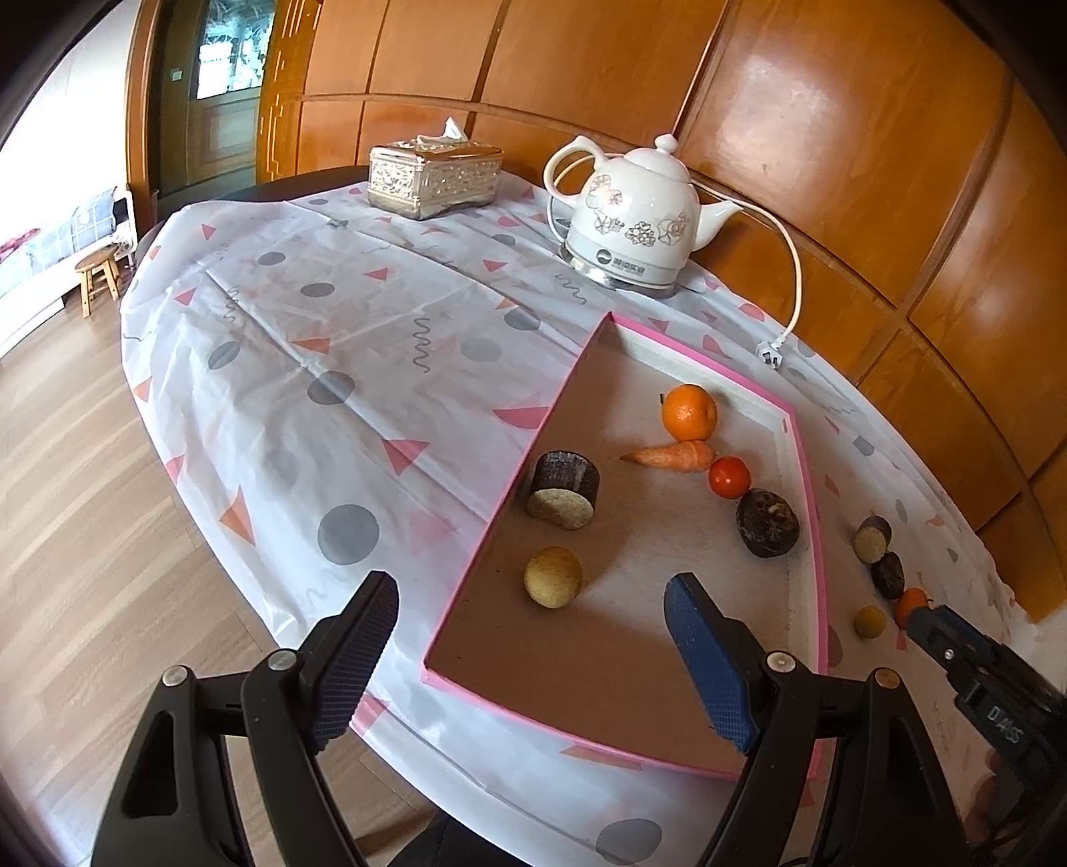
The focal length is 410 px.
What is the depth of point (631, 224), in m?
0.373
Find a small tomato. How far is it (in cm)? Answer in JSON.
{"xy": [729, 475], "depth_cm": 23.6}
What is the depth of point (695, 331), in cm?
37.8
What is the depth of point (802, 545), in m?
0.221
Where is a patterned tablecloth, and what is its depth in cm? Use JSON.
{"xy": [321, 374], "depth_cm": 23.4}
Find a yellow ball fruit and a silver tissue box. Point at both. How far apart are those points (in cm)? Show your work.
Yellow ball fruit: at (552, 577), depth ~ 16.3 cm
Silver tissue box: at (434, 177), depth ~ 42.0 cm
Offset in the image plane ~ 43.4 cm
Depth offset = 42.0 - 16.3 = 25.7 cm
Distance = sqrt(offset in the image plane**2 + depth offset**2) = sqrt(43.4**2 + 25.7**2) = 50.4 cm
